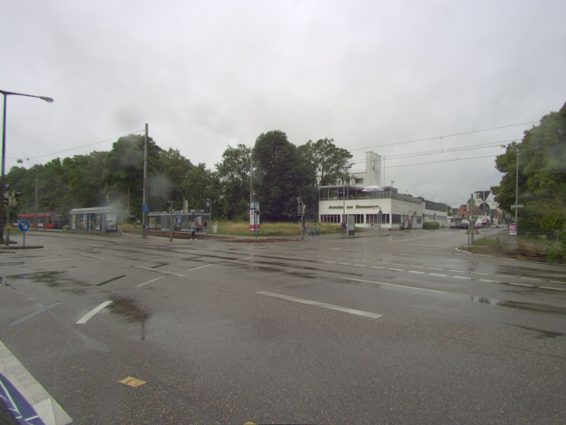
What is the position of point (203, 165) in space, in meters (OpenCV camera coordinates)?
(-17.60, -10.14, 78.27)

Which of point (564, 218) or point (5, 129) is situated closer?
point (5, 129)

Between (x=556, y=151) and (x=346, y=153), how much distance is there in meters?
36.9

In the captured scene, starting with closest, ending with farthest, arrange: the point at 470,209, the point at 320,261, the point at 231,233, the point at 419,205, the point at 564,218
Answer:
the point at 320,261 < the point at 470,209 < the point at 564,218 < the point at 231,233 < the point at 419,205

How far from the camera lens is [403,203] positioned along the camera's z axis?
6061 cm

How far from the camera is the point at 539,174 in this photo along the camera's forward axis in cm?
4227

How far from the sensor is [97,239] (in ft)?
120

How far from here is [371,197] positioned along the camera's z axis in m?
57.6

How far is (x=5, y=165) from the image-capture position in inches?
945

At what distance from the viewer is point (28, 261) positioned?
13.4m

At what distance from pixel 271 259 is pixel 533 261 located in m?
11.2

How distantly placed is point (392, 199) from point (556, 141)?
850 inches

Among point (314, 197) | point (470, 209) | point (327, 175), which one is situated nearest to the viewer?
point (470, 209)

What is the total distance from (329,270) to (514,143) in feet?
155

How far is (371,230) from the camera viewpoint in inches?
2209

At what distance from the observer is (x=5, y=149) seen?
23954mm

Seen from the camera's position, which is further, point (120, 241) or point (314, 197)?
point (314, 197)

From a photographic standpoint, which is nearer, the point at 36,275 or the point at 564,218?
the point at 36,275

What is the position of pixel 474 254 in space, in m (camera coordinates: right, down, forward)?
(9.94, 2.11, 18.33)

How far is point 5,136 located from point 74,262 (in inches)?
667

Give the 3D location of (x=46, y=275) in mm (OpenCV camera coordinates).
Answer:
(-6494, 1674, 9714)

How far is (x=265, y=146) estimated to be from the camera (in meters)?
65.3

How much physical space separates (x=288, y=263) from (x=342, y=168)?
66882 millimetres
